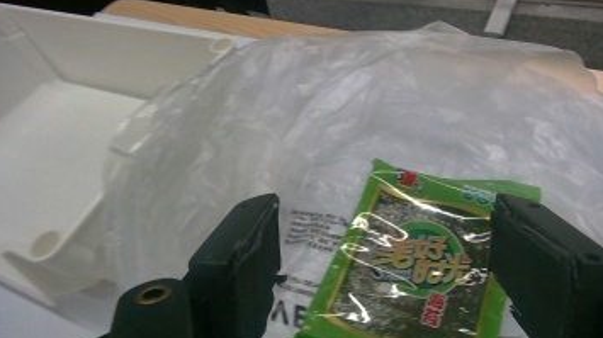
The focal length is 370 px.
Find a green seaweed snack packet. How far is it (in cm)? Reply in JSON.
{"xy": [403, 320], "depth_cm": 20.5}
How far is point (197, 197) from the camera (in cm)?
19.4
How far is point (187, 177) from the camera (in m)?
0.197
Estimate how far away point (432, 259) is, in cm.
22.2
